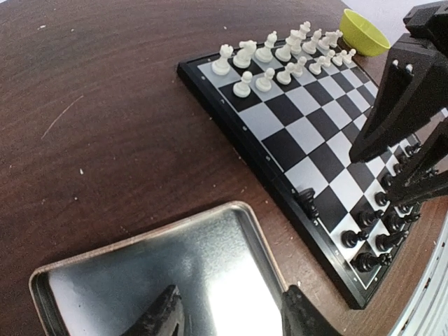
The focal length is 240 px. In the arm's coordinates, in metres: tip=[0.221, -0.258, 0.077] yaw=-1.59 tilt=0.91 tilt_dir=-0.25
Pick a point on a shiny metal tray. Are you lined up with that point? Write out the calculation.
Shiny metal tray: pixel (213, 253)
Where the gripper would land if it went straight down: (206, 290)
Gap right in the picture ≈ 0.004 m
Gap up in the picture ≈ 0.027 m
Picture right, in the arm's axes = (cos(yaw), sin(yaw)) = (cos(-1.59), sin(-1.59)) = (-0.019, -1.000)
Picture up, in the arm's axes = (-sin(yaw), cos(yaw)) = (1.000, -0.019)
Move = gap right × picture right + gap up × picture up = 0.004 × (-0.019, -1.000) + 0.027 × (1.000, -0.019) = (0.027, -0.005) m
Target = tip + move = (0.221, -0.258) + (0.027, -0.005) = (0.248, -0.263) m
Length of the move = √(0.027² + (-0.005)²) = 0.027 m
Lined up (within 0.02 m)? 0.027 ≥ 0.02, so no
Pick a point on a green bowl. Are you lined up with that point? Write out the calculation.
Green bowl: pixel (362, 36)
Where the gripper would land if it went straight down: (206, 290)
Gap right in the picture ≈ 0.238 m
Gap up in the picture ≈ 0.361 m
Picture right, in the arm's axes = (cos(yaw), sin(yaw)) = (cos(-1.59), sin(-1.59)) = (-0.019, -1.000)
Picture up, in the arm's axes = (-sin(yaw), cos(yaw)) = (1.000, -0.019)
Move = gap right × picture right + gap up × picture up = 0.238 × (-0.019, -1.000) + 0.361 × (1.000, -0.019) = (0.356, -0.245) m
Target = tip + move = (0.221, -0.258) + (0.356, -0.245) = (0.577, -0.503) m
Length of the move = √(0.356² + (-0.245)²) = 0.432 m
Lined up (within 0.02 m)? 0.432 ≥ 0.02, so no
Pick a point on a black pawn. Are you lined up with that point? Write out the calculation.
Black pawn: pixel (351, 238)
Where the gripper would land if it went straight down: (206, 290)
Gap right in the picture ≈ 0.114 m
Gap up in the picture ≈ 0.036 m
Picture right, in the arm's axes = (cos(yaw), sin(yaw)) = (cos(-1.59), sin(-1.59)) = (-0.019, -1.000)
Picture up, in the arm's axes = (-sin(yaw), cos(yaw)) = (1.000, -0.019)
Move = gap right × picture right + gap up × picture up = 0.114 × (-0.019, -1.000) + 0.036 × (1.000, -0.019) = (0.034, -0.115) m
Target = tip + move = (0.221, -0.258) + (0.034, -0.115) = (0.255, -0.373) m
Length of the move = √(0.034² + (-0.115)²) = 0.120 m
Lined up (within 0.02 m)? 0.120 ≥ 0.02, so no
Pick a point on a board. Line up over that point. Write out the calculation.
Board: pixel (295, 131)
Where the gripper would land if it went straight down: (206, 290)
Gap right in the picture ≈ 0.072 m
Gap up in the picture ≈ 0.134 m
Picture right, in the arm's axes = (cos(yaw), sin(yaw)) = (cos(-1.59), sin(-1.59)) = (-0.019, -1.000)
Picture up, in the arm's axes = (-sin(yaw), cos(yaw)) = (1.000, -0.019)
Move = gap right × picture right + gap up × picture up = 0.072 × (-0.019, -1.000) + 0.134 × (1.000, -0.019) = (0.133, -0.075) m
Target = tip + move = (0.221, -0.258) + (0.133, -0.075) = (0.354, -0.333) m
Length of the move = √(0.133² + (-0.075)²) = 0.153 m
Lined up before the move (within 0.02 m)? 0.153 ≥ 0.02, so no
